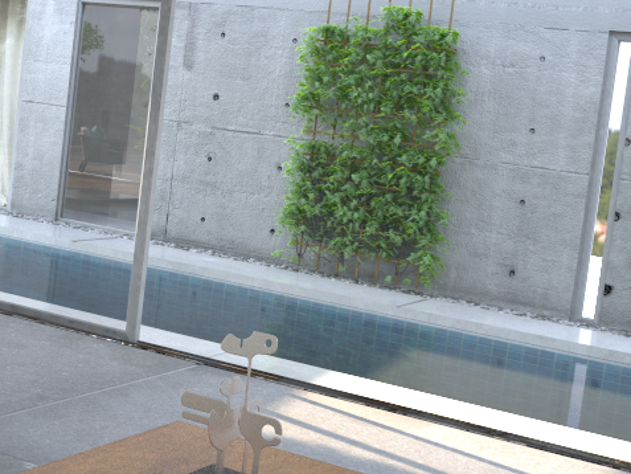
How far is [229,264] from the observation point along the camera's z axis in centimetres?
1112

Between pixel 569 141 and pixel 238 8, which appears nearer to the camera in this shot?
pixel 569 141

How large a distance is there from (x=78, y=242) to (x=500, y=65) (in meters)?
4.60

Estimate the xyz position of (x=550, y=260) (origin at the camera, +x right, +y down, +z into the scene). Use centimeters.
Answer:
(202, 19, 1032)

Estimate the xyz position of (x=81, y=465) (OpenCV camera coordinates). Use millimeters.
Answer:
(-759, 739, 3785)

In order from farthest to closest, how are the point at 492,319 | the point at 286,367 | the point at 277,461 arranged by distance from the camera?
the point at 492,319, the point at 286,367, the point at 277,461

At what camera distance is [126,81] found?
723cm

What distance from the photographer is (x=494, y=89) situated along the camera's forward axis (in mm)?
10467

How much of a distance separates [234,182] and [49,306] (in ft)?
14.2

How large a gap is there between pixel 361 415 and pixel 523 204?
180 inches

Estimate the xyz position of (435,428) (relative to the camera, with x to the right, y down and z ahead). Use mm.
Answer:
(621, 992, 6223)

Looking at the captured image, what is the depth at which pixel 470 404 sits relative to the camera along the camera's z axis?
6.86 metres

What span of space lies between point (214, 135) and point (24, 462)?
284 inches

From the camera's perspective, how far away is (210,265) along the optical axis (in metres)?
10.9

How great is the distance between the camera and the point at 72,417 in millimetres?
5516

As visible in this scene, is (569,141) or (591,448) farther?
(569,141)

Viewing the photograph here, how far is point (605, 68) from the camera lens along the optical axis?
10065mm

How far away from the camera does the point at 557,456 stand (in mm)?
6009

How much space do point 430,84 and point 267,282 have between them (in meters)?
2.28

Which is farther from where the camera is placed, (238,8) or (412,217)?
(238,8)

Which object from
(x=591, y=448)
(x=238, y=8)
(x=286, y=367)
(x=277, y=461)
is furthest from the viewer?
(x=238, y=8)

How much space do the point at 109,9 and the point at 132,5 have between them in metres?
0.18

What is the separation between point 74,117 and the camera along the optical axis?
7.42 metres
